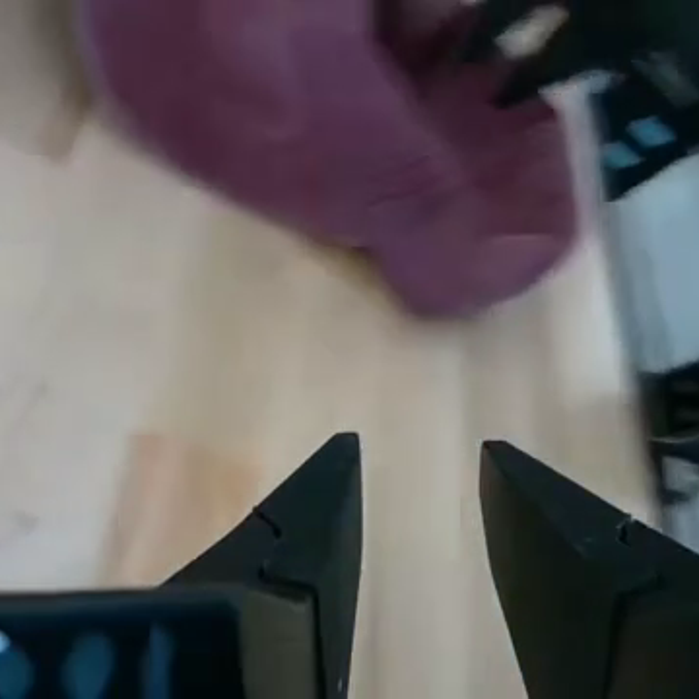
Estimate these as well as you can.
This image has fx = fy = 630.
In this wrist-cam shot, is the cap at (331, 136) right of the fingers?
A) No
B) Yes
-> A
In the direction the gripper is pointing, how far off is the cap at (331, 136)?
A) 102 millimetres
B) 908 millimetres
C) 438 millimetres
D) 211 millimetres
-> D
